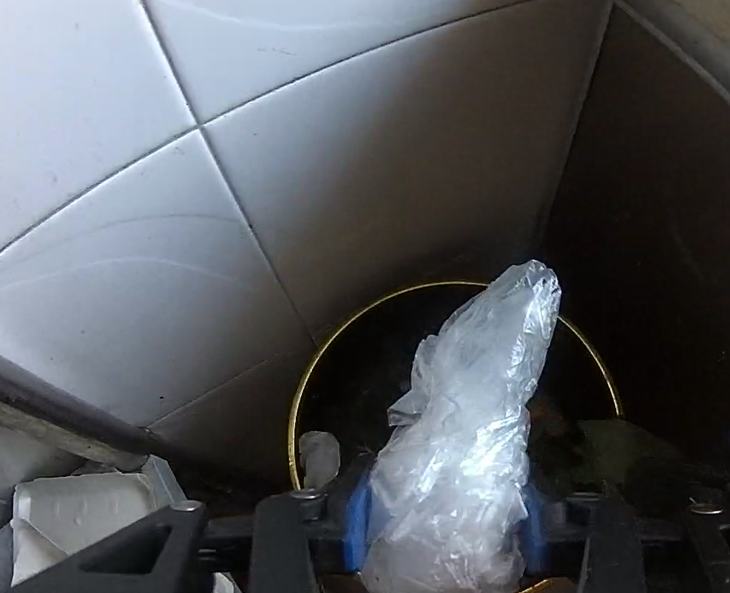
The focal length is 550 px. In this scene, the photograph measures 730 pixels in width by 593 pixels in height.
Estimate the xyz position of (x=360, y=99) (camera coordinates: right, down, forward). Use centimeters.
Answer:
(-0.4, -9.3, 25.0)

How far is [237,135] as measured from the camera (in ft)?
0.772

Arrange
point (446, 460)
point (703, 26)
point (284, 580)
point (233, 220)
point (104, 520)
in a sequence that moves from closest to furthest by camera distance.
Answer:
point (284, 580), point (446, 460), point (703, 26), point (233, 220), point (104, 520)

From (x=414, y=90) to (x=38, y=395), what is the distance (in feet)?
0.869

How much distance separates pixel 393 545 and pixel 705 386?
10.99 inches

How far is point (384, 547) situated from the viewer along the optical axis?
11.0 cm

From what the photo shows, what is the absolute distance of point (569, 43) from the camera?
26.7 centimetres

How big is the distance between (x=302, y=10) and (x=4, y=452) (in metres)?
0.327

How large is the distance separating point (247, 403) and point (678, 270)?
0.331 metres

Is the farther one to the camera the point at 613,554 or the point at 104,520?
the point at 104,520

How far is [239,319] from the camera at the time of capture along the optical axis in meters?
0.343

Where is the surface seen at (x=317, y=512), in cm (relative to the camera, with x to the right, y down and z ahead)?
(-1.0, 3.9, 9.7)

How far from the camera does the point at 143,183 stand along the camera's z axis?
8.99 inches

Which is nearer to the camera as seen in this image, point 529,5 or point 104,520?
point 529,5

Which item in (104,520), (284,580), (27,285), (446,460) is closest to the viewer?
(284,580)

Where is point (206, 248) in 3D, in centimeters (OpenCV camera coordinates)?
(-8.3, -2.6, 28.1)

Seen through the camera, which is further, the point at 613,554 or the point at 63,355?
the point at 63,355

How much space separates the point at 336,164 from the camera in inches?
10.96

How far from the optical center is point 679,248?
0.270m

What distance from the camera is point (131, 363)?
12.70 inches

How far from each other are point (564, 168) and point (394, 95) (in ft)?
0.515

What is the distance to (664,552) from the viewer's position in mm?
77

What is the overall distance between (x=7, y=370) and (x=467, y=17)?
0.294 metres
